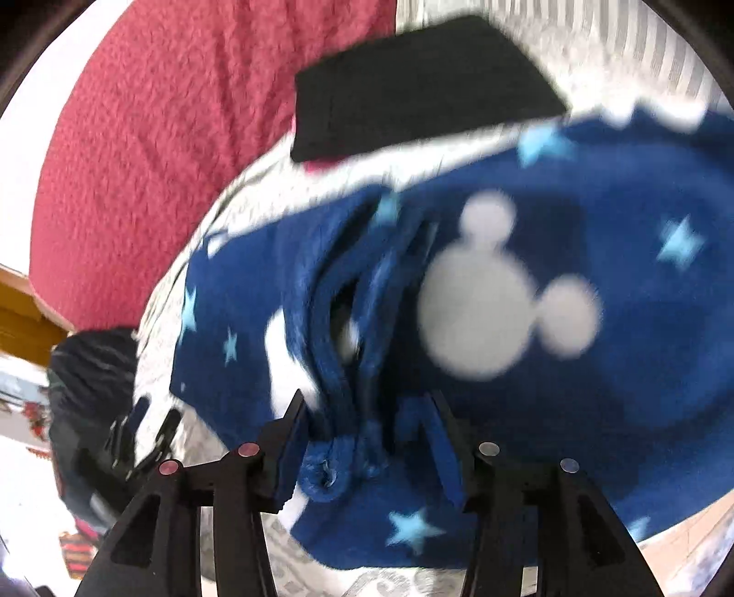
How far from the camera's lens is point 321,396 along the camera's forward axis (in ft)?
0.34

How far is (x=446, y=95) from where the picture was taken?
18.5 centimetres

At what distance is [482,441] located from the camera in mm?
80

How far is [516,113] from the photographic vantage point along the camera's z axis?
0.541ft

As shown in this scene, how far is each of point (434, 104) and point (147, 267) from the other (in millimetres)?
589

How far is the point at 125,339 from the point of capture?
0.59m

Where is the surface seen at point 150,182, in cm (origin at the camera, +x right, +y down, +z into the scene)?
(-37.3, -23.5, 33.4)

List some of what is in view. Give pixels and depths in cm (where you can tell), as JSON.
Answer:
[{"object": "pants", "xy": [505, 368]}, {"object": "black folded garment", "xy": [413, 87], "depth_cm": 19.6}]

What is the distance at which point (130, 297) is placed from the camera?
1.592 ft

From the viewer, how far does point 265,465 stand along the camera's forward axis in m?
0.07

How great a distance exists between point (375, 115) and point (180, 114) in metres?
0.32

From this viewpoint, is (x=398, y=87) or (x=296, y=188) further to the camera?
(x=296, y=188)

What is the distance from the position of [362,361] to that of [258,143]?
17.23 inches

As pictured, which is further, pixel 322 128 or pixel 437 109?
pixel 322 128

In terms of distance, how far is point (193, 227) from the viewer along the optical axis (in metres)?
0.44

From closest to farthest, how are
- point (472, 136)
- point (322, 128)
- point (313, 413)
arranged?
point (313, 413)
point (472, 136)
point (322, 128)

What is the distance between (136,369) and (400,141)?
0.74 meters

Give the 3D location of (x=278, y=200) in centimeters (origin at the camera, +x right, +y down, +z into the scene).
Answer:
(-10.8, -14.3, 30.8)
